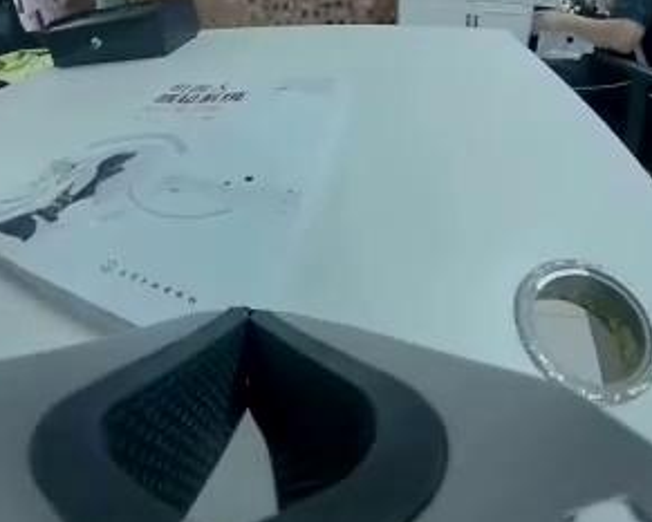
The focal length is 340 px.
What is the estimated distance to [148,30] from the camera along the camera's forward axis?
13.85 inches

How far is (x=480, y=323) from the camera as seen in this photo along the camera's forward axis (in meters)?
0.15

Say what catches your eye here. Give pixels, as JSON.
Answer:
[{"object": "book", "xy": [169, 171]}]

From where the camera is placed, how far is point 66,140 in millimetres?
235

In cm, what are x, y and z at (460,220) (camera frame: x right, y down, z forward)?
(7.3, -1.9, 18.4)

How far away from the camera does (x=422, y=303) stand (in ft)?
0.50

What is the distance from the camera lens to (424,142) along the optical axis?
23.4 cm

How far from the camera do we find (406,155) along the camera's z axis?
0.734ft

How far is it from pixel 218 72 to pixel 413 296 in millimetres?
331

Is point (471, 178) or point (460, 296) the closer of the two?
point (460, 296)

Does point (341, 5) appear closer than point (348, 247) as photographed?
No

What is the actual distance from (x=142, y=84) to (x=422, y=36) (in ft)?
1.29

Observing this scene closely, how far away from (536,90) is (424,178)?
20.0cm

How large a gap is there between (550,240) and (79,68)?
62.2 cm

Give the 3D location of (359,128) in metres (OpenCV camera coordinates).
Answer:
(0.028, -0.098, 0.247)

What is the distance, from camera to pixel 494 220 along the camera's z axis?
18.3cm

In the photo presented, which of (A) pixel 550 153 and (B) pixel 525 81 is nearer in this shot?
(A) pixel 550 153

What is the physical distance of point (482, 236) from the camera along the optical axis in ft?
0.58
